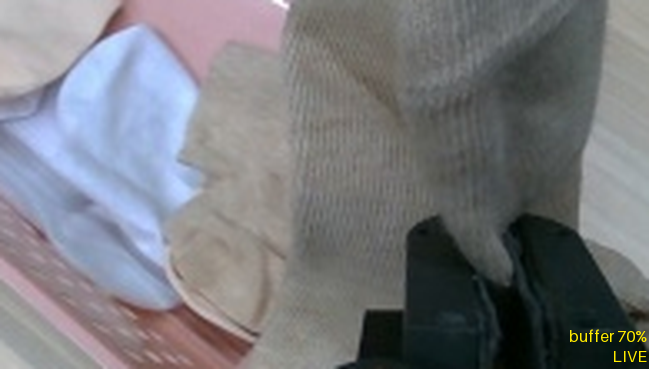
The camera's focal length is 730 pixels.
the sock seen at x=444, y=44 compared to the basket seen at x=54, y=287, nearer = The sock.
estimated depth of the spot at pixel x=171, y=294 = 32.1 cm.
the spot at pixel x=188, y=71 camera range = 35.5 cm.
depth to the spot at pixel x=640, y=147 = 32.0 cm.
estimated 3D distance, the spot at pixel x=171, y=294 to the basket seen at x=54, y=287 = 6.5 cm.
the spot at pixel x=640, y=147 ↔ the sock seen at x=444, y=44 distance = 27.0 cm.
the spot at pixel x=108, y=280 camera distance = 31.2 cm.
